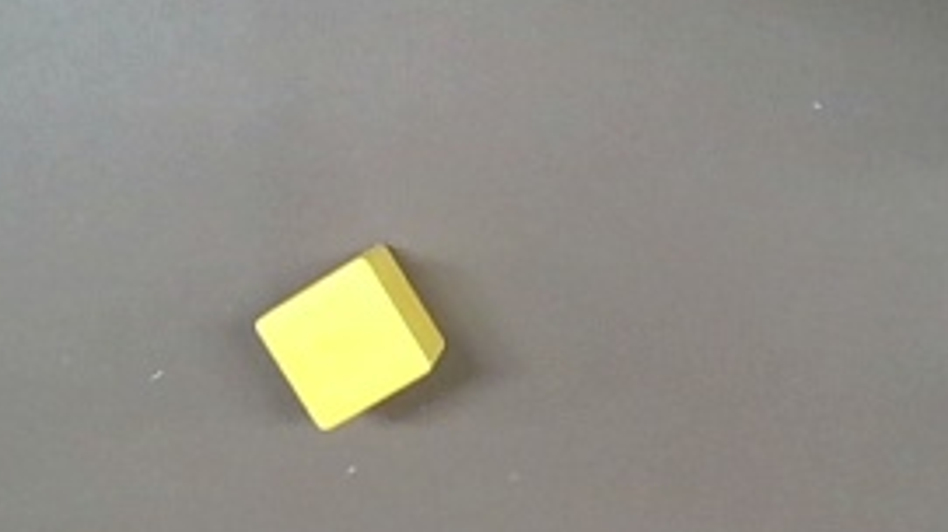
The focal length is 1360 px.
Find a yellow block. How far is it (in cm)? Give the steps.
Position in the image: (351, 337)
Edge pixels: (317, 281), (387, 394)
Size in pixels = √((387 - 317)² + (394 - 281)²) = 133 px
True size ≈ 4.8 cm
Depth = focal length × true size / size in pixels = 1360 × 4.8 / 133 = 49.1 cm
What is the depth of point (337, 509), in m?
0.56
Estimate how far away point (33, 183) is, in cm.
55.0
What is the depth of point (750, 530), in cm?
53.9
